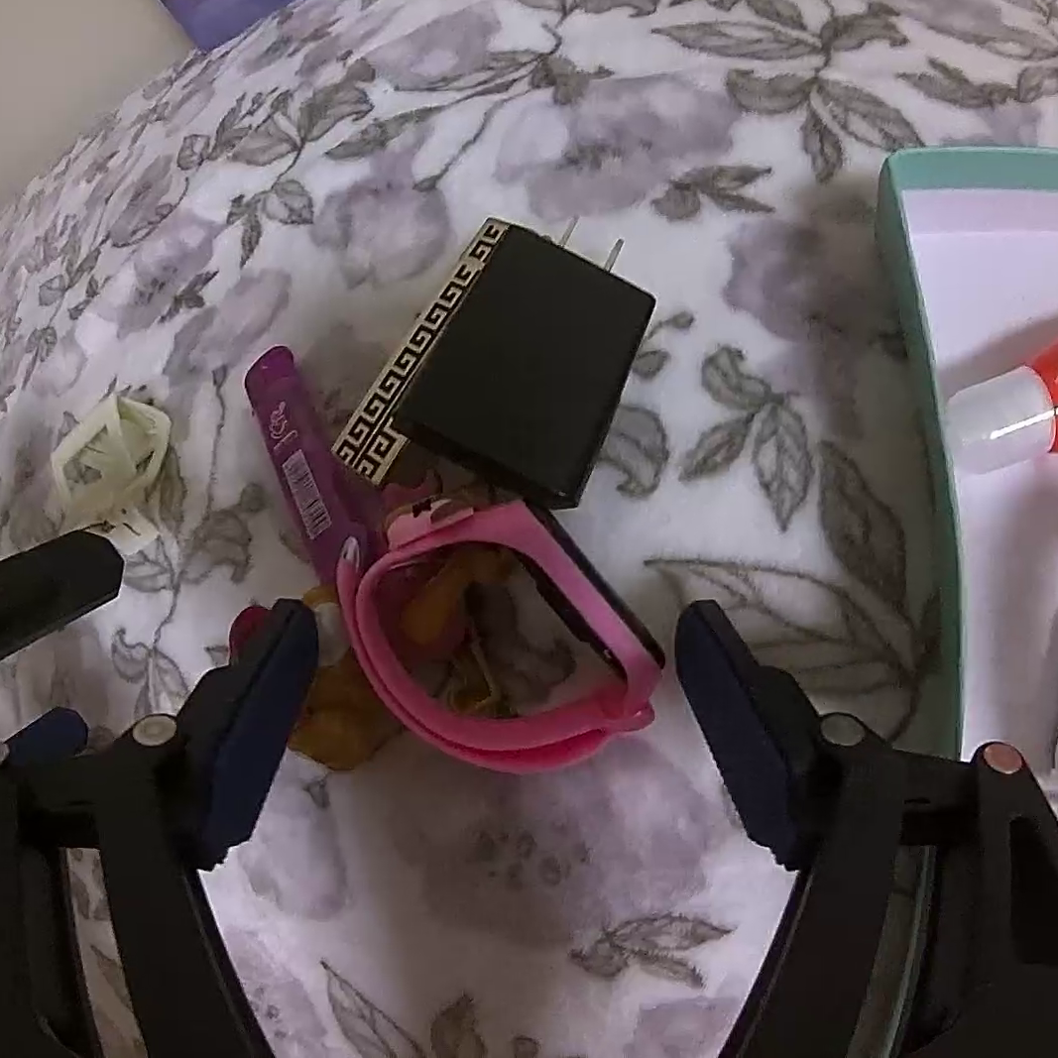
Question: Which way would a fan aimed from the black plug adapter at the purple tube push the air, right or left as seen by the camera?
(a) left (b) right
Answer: (a) left

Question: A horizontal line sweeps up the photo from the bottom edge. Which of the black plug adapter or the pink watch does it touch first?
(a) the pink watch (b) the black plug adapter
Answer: (a) the pink watch

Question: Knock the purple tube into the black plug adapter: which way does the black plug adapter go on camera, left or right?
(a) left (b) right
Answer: (b) right

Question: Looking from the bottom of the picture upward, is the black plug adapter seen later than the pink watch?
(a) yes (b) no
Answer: (a) yes

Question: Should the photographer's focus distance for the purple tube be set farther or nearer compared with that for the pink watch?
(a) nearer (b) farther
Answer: (b) farther

